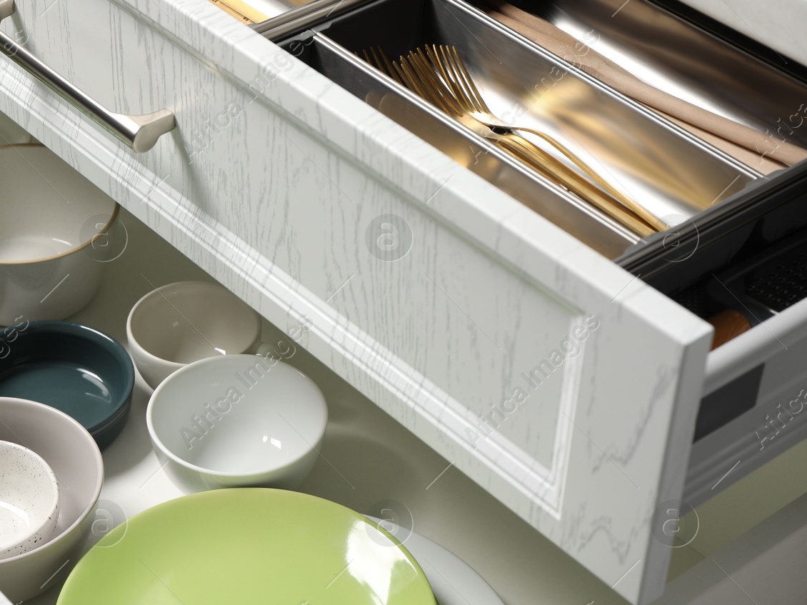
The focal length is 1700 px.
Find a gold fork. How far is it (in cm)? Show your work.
Pixel: (500, 133)
Edges: (372, 49), (651, 232)
Span in the image = √((651 − 372)² + (232 − 49)²) = 334 px
Actual span ≈ 19.9 cm
Depth = focal length × actual span ÷ span in the image = 1700 × 19.9 ÷ 334 = 101.3 cm
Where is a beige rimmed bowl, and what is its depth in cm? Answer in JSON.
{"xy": [18, 232], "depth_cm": 129.7}
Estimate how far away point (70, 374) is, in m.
1.205
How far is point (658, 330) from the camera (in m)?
0.777
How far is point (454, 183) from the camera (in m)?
0.828
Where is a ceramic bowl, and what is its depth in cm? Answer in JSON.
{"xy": [42, 442], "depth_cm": 113.2}
